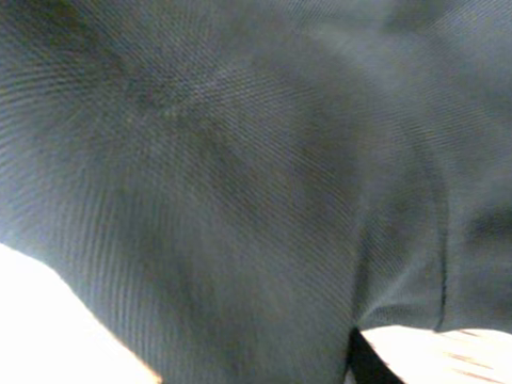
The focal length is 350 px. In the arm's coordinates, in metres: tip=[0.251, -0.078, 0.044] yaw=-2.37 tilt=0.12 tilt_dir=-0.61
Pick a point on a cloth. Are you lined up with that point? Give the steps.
Cloth: pixel (287, 171)
Going straight down, the gripper lands at: (286, 315)
Gap right in the picture ≈ -0.001 m
Gap up in the picture ≈ 0.037 m
Picture right, in the arm's axes = (cos(yaw), sin(yaw)) = (cos(-2.37), sin(-2.37)) = (-0.717, -0.697)
Picture up, in the arm's axes = (-sin(yaw), cos(yaw)) = (0.697, -0.717)
Move = gap right × picture right + gap up × picture up = -0.001 × (-0.717, -0.697) + 0.037 × (0.697, -0.717) = (0.027, -0.026) m
Goal = tip + move = (0.251, -0.078) + (0.027, -0.026) = (0.278, -0.104) m
Distance to move = √(0.027² + (-0.026)²) = 0.037 m
Lined up (within 0.02 m)? 0.037 ≥ 0.02, so no
